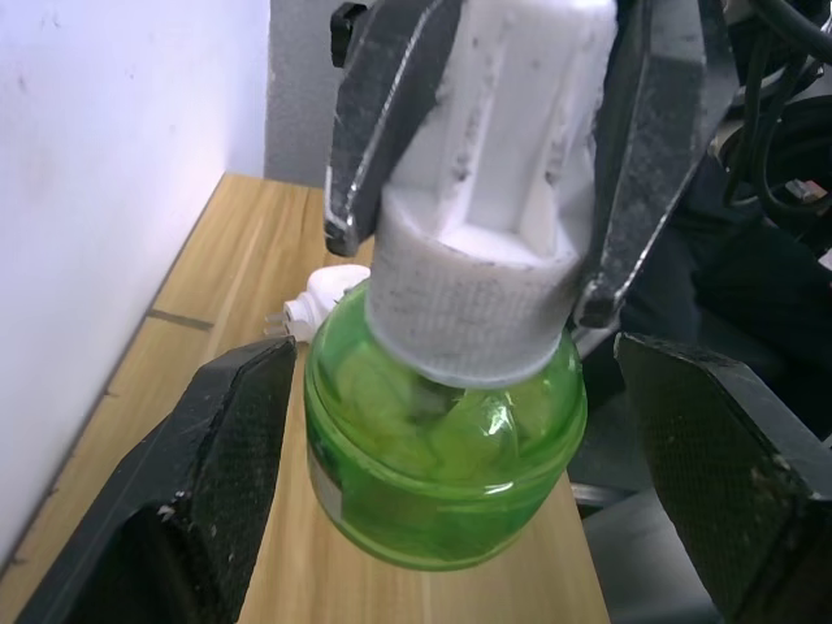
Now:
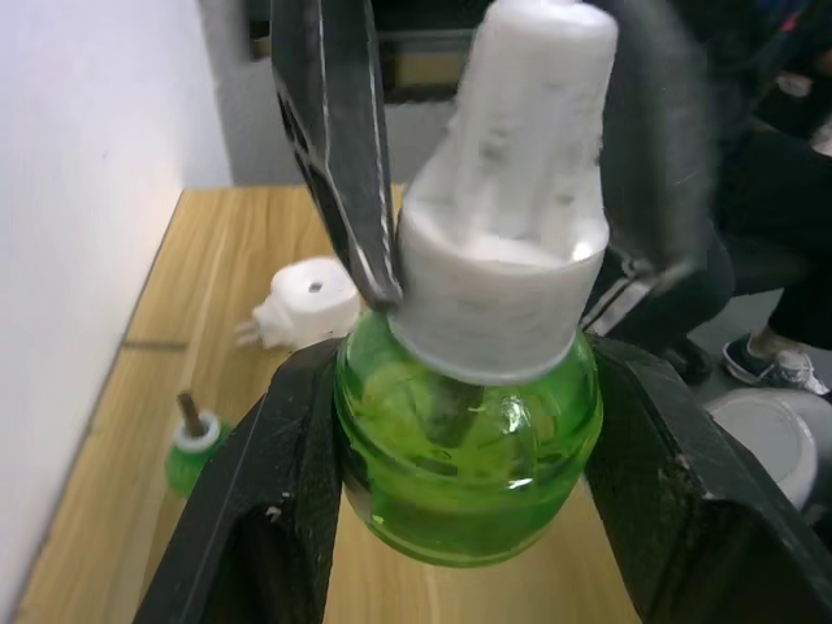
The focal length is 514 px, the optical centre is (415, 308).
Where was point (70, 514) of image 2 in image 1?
[78, 469]
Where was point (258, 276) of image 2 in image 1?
[288, 271]
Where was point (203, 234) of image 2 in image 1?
[239, 220]
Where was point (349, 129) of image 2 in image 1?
moved
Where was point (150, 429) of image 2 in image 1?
[166, 400]
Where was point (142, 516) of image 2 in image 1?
hidden
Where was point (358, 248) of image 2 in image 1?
moved
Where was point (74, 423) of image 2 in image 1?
[94, 381]
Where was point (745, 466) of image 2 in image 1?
on the gripper
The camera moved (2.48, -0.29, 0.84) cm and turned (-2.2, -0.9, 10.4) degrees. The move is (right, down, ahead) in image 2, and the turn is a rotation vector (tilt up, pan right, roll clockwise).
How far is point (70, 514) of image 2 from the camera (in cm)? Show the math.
Same point in image 1: (78, 469)
Lens distortion: small
With the camera's turn undone = (78, 469) rotated by (2.2, 0.9, -10.4) degrees = (126, 502)
Parallax in x = 126 − 70 = 56 px
Pixels from centre = 126 − 415 = -289 px
Depth = (focal length × move right − pixels from centre × move ahead) ÷ parallax = (514 × 2.48 − (-289) × 0.84) ÷ 56 = (1274.72 − (-242.76)) ÷ 56 = 1517.48 ÷ 56 = 27.1 cm
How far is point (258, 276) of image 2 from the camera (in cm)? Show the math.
Same point in image 1: (288, 271)
Lens distortion: small
With the camera's turn undone = (288, 271) rotated by (2.2, 0.9, -10.4) degrees = (290, 274)
Parallax in x = 290 − 258 = 32 px
Pixels from centre = 290 − 415 = -125 px
Depth = (focal length × move right − pixels from centre × move ahead) ÷ parallax = (514 × 2.48 − (-125) × 0.84) ÷ 32 = (1274.72 − (-105)) ÷ 32 = 1379.72 ÷ 32 = 43.1 cm
